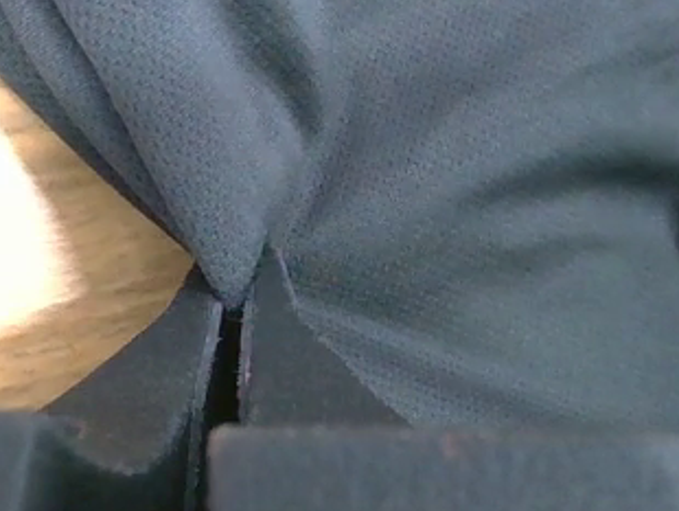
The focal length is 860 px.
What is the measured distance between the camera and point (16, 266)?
0.137 meters

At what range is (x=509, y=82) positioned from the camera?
0.541 feet

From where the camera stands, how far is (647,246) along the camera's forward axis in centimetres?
18.7

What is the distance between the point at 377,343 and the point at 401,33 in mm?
55

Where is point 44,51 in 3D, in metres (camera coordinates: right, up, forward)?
(-0.043, 0.030, 0.120)

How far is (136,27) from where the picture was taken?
0.386ft

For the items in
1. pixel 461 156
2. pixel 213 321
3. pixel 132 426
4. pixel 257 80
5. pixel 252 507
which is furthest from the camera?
pixel 461 156

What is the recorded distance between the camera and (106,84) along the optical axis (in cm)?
11.9

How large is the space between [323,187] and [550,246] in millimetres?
54

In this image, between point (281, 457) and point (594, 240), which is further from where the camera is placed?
point (594, 240)

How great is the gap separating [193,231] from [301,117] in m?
0.030

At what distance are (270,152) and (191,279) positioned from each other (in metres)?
0.023

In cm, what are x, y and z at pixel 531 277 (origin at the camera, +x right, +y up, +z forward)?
(3.7, -0.4, 17.2)

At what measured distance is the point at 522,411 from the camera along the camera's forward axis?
17.0cm

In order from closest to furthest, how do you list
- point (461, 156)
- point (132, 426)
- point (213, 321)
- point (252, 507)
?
point (252, 507) → point (132, 426) → point (213, 321) → point (461, 156)

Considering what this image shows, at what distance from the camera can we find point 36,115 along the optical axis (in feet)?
0.451

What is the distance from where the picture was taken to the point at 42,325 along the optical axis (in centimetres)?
13.9

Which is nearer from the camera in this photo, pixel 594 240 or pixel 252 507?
pixel 252 507

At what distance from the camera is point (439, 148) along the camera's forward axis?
0.158 m

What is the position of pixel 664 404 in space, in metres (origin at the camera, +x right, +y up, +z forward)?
(0.068, -0.031, 0.189)

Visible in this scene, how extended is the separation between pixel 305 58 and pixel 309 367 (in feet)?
0.197

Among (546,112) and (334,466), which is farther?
(546,112)

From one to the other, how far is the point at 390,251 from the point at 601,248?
0.171 feet
